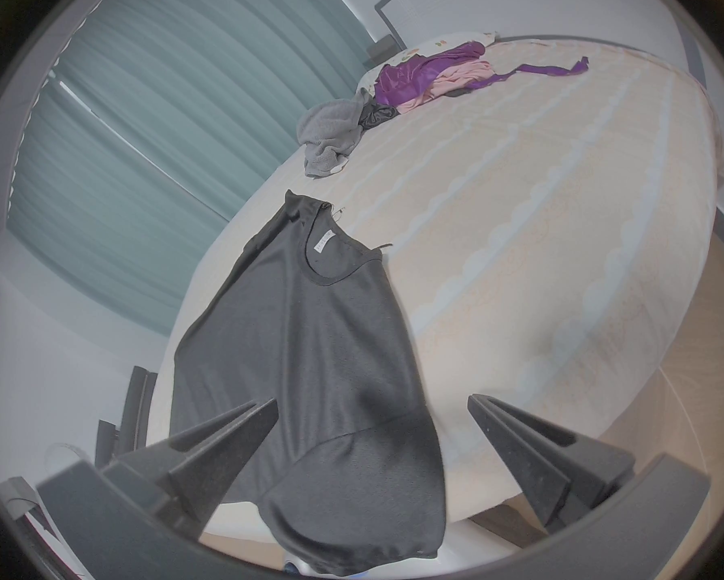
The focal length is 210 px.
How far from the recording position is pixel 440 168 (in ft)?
0.69

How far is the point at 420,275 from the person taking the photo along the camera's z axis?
162 millimetres

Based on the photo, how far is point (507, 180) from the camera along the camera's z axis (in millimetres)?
151

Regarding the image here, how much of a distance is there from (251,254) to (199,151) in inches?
55.71

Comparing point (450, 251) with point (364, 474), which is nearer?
point (364, 474)

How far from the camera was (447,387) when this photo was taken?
11.1 cm

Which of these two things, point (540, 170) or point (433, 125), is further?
point (433, 125)

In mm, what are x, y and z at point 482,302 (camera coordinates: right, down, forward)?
(77, 7, 122)

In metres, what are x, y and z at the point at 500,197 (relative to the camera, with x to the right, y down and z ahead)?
(0.116, -0.078, 0.147)

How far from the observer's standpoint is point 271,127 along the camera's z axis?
1.16 metres

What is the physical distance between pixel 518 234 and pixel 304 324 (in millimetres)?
203

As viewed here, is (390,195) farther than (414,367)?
Yes

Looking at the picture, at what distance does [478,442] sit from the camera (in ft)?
0.28

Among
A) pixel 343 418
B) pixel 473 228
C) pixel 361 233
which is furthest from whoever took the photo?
pixel 361 233

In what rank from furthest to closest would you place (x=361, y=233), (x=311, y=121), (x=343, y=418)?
(x=311, y=121) → (x=361, y=233) → (x=343, y=418)

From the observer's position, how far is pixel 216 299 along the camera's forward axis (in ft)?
1.42

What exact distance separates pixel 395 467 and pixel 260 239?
42.8 cm

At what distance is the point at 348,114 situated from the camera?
0.41 metres

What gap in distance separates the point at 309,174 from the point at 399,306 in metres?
0.41

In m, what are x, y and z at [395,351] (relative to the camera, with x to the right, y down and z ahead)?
(0.022, 0.041, 0.137)

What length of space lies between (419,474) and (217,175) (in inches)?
70.76

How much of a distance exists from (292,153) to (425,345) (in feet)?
5.42

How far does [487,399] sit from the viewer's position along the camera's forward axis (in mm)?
78
